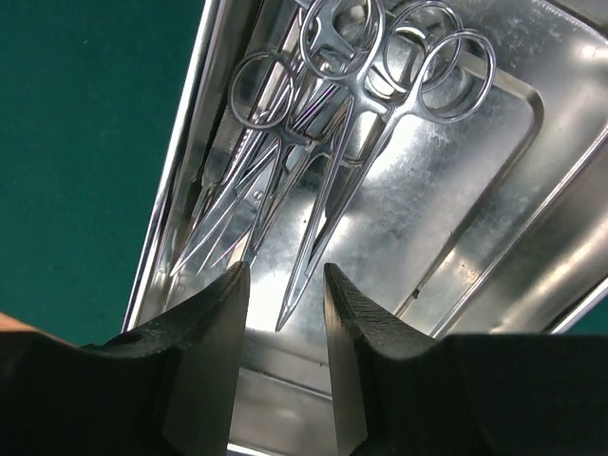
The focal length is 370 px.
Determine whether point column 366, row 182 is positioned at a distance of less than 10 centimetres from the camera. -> nope
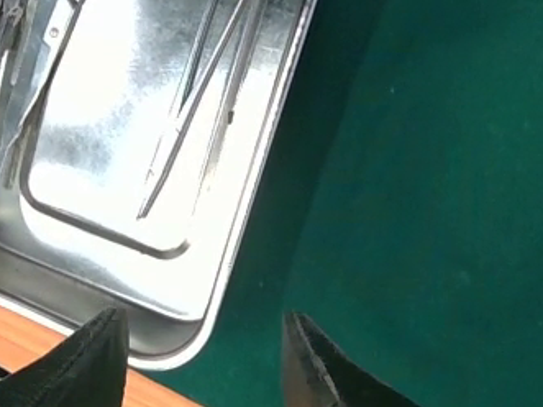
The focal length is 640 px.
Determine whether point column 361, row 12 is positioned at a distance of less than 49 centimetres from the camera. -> yep
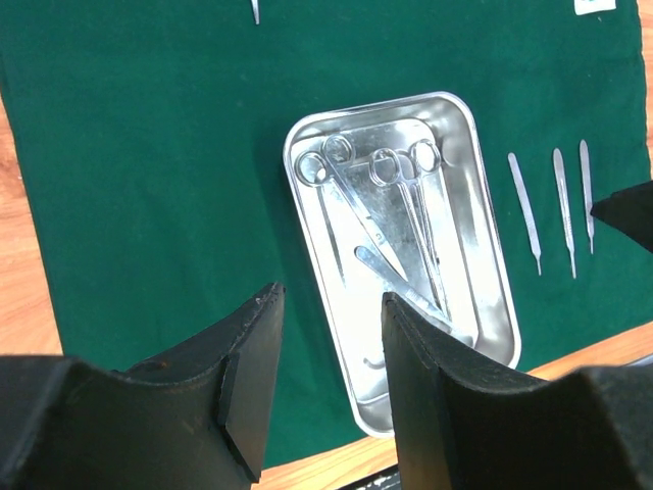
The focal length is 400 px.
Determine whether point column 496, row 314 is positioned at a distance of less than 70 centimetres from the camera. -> yep
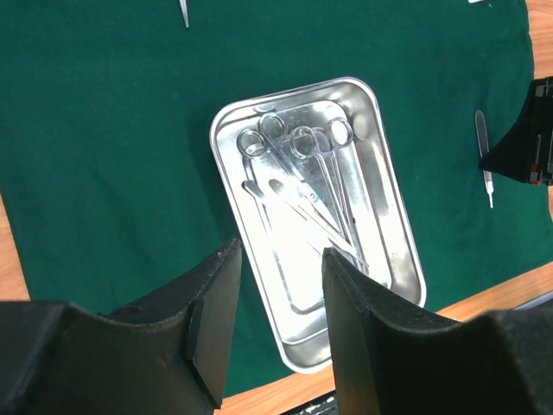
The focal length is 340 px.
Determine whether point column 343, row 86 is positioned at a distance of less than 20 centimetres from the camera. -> nope
